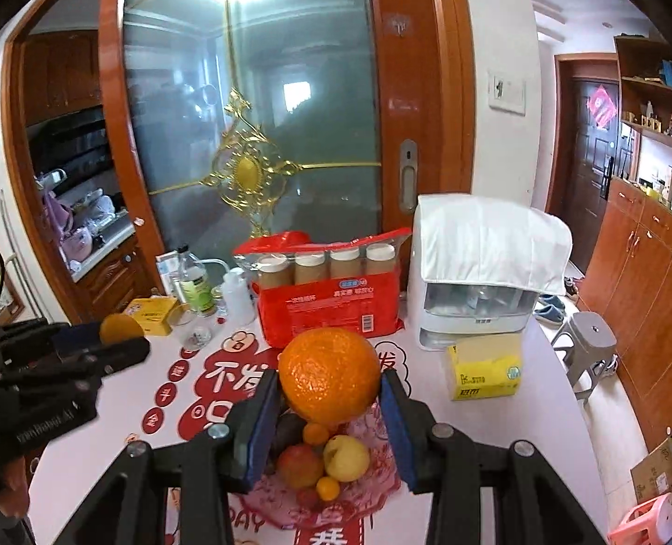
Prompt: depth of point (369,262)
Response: It's roughly 52 centimetres from the lens.

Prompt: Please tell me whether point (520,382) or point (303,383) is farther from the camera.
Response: Point (520,382), it's more distant.

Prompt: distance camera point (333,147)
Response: 56 centimetres.

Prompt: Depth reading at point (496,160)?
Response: Roughly 49 centimetres from the viewpoint.

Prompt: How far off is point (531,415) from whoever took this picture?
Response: 38 centimetres or so.

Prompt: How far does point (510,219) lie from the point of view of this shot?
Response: About 40 centimetres.

